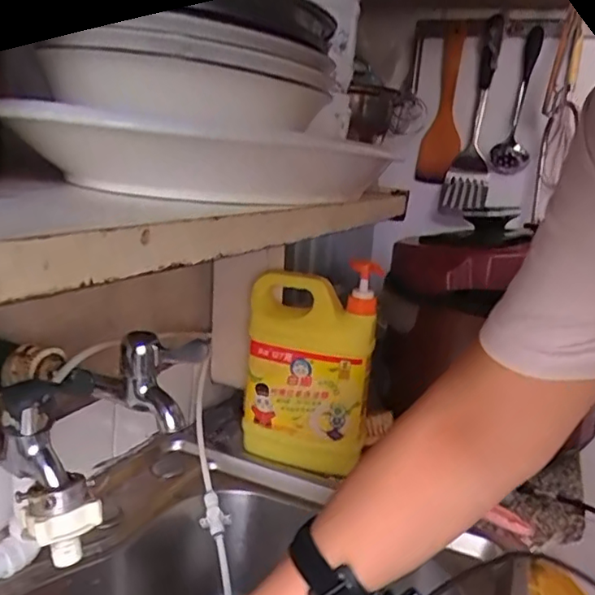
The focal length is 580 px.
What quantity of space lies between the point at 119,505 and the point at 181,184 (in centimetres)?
40.9

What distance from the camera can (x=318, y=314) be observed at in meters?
0.646

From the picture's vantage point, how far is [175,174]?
0.289 meters

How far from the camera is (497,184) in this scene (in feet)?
3.179

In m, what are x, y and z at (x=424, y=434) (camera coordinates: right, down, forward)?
(0.084, 0.091, 0.390)

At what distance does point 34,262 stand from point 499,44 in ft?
3.128

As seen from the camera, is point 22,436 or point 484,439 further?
point 484,439

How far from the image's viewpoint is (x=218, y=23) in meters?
0.265

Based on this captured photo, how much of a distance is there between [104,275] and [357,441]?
521 millimetres

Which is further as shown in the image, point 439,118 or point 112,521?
point 439,118

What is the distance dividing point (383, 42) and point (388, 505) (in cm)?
79.5

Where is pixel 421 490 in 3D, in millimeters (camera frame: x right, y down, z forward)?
(81, 126, 386)

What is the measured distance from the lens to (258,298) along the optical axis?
0.645m

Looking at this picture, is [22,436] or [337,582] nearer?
[22,436]

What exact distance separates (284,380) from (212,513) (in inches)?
6.25

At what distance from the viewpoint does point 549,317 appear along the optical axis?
1.065ft

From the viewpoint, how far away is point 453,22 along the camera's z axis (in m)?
0.962

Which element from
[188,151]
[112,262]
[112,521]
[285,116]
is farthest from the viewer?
[112,521]

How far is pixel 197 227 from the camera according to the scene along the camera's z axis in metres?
0.243

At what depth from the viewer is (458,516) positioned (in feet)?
1.284

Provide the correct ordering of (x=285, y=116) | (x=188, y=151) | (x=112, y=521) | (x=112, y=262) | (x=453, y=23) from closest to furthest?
(x=112, y=262) → (x=188, y=151) → (x=285, y=116) → (x=112, y=521) → (x=453, y=23)

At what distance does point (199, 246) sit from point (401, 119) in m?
0.825

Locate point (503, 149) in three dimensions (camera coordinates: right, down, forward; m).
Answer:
(0.332, -0.238, 0.937)
